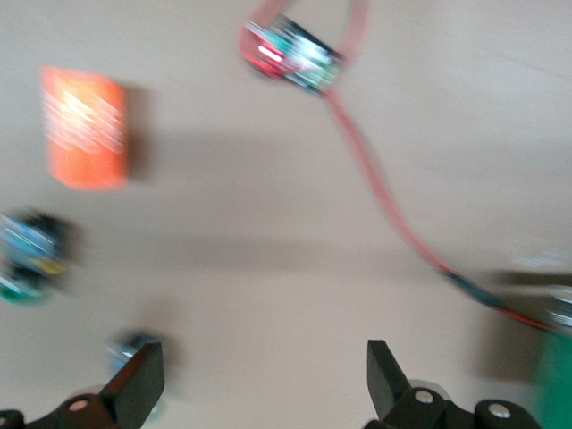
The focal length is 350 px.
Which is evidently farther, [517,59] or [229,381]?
[229,381]

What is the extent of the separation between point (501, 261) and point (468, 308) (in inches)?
2.04

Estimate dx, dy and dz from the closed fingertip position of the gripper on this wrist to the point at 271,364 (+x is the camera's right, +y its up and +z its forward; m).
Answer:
(-0.007, -0.085, 0.184)

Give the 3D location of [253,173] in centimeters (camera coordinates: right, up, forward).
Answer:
(-3.0, 3.8, 29.3)

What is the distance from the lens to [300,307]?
327 millimetres

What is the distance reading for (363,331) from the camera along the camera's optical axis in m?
0.329

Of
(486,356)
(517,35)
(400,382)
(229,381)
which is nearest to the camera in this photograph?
(400,382)

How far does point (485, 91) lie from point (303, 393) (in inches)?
12.70

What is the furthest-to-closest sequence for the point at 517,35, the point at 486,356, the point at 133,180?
the point at 486,356
the point at 133,180
the point at 517,35

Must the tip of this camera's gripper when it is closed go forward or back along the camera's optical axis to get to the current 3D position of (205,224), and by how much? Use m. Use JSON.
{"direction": "forward", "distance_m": 0.146}

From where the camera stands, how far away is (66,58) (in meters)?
0.278

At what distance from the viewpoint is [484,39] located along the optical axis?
25.1 cm

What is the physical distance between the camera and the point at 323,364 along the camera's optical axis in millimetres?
343

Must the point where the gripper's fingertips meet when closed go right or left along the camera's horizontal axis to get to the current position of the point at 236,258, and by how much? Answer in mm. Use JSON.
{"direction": "left", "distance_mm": 38}

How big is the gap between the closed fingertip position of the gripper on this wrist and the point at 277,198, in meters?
0.155

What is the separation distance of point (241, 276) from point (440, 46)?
0.249m

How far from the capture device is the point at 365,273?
1.022ft

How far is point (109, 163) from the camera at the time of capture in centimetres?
26.8

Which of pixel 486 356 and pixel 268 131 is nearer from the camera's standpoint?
pixel 268 131

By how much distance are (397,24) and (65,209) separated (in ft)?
1.058

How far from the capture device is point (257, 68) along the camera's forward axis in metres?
0.266

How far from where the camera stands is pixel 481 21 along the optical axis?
0.813ft

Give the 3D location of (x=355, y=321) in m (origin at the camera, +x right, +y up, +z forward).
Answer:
(0.063, -0.097, 0.327)

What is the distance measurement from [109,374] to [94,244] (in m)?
0.150

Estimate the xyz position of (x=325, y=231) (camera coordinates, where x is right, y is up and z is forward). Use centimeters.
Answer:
(3.2, -1.2, 30.3)

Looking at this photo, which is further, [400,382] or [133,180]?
[133,180]

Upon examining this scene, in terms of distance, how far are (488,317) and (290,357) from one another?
0.190 metres
